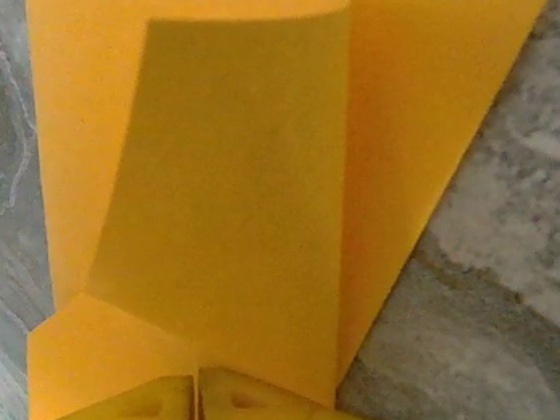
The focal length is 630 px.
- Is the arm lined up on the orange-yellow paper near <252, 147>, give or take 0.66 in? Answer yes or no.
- No
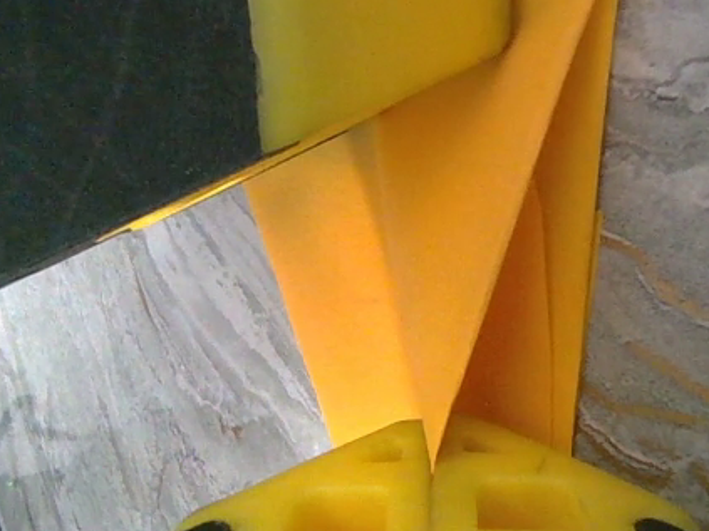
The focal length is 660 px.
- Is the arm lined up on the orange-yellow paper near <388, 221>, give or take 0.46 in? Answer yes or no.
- No
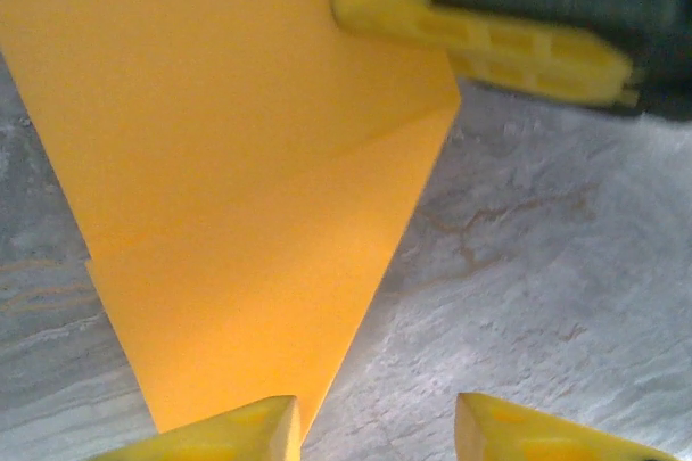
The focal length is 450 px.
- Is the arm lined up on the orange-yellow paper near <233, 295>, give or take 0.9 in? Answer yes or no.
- No
